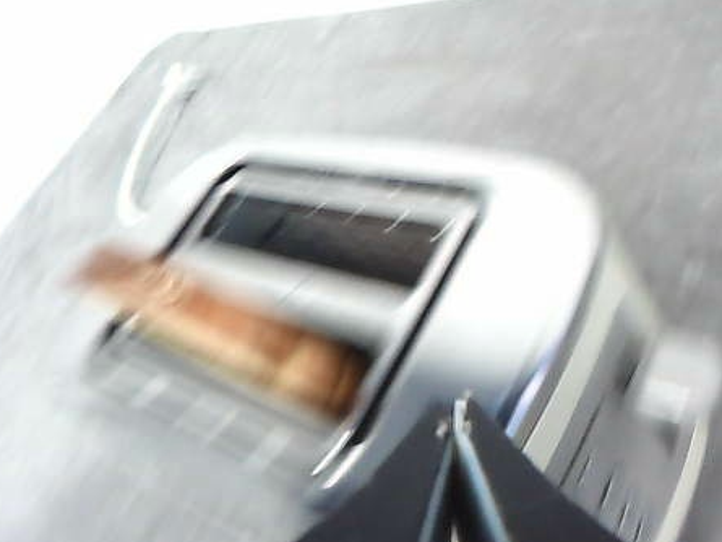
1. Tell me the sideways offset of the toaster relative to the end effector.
5 mm to the right
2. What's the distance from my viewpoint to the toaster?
236 mm
